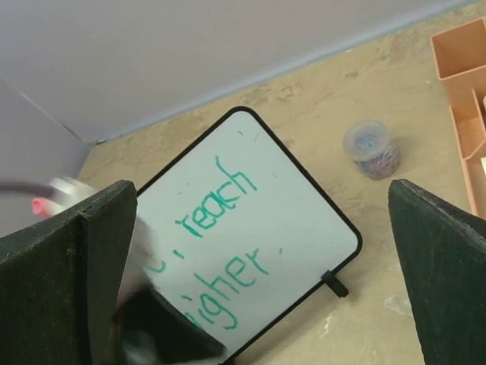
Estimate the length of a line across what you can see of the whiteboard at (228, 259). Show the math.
True size ≈ 20.7 cm
Edges: (156, 176), (279, 318)
Size in the image = √((279 − 156)² + (318 − 176)²) = 188 px
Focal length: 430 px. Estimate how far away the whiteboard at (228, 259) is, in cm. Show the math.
Depth = focal length × true size / size in the image = 430 × 20.7 / 188 = 47.3 cm
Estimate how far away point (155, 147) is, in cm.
90.7
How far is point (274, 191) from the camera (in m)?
0.462
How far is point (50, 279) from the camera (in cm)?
8.9
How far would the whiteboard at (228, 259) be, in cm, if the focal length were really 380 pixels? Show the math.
Depth = focal length × true size / size in the image = 380 × 20.7 / 188 = 41.8 cm
